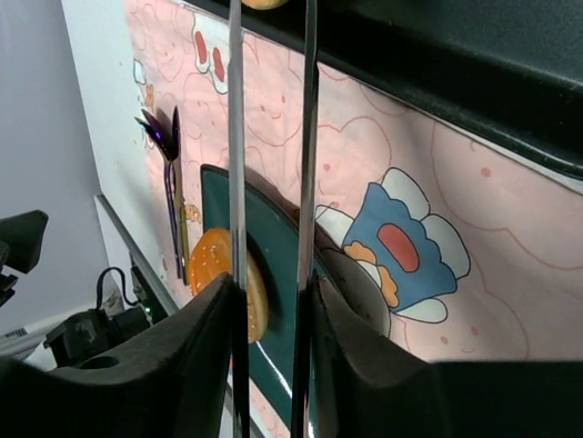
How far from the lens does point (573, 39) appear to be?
0.12 m

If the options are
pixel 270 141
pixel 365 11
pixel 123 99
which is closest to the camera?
pixel 365 11

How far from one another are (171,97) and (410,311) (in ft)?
0.91

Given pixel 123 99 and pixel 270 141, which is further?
pixel 123 99

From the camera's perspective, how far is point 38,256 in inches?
17.35

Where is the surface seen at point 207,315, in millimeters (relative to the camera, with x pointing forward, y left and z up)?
(102, 20, -23)

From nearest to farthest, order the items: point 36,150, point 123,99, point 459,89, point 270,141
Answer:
point 459,89 < point 270,141 < point 123,99 < point 36,150

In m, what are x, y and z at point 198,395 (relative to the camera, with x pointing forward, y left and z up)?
(0.087, 0.019, -0.036)

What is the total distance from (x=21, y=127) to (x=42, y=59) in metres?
0.12

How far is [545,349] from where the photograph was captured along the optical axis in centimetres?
15.7

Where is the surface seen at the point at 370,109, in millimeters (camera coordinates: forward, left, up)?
(195, -35, 48)

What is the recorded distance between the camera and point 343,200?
228mm

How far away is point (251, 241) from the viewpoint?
30.3 cm

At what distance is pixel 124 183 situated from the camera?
0.63m

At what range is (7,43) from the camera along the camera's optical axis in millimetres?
638

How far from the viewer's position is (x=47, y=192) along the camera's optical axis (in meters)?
0.79

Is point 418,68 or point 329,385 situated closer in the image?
point 329,385

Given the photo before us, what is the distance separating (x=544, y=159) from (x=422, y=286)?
96mm

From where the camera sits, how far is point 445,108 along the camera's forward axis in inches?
5.42

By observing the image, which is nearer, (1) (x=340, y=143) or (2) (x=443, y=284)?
(2) (x=443, y=284)

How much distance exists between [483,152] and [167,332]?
12.5 centimetres

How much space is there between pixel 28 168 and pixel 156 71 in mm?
491

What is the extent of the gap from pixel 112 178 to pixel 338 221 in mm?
556
